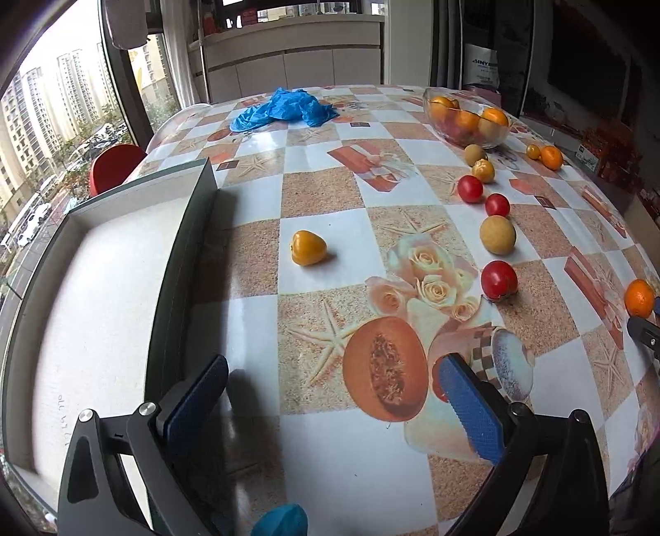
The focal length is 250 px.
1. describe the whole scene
A two-jawed gripper hovers over a table with a checkered cloth printed with roses, starfish and papaya. Loose red, yellow and orange produce runs along the right side toward a clear bowl holding more, with a crumpled blue item at the far end and a shallow white tray with dark sides on the left. Windows on the left look out on tall buildings and a street.
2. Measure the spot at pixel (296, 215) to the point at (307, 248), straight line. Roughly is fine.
5 centimetres
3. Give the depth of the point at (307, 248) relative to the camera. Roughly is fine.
14 centimetres
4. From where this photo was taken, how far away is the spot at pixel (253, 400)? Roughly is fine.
11 centimetres
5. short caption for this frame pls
Gripper over a patterned dining table
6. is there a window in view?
Yes, on the left
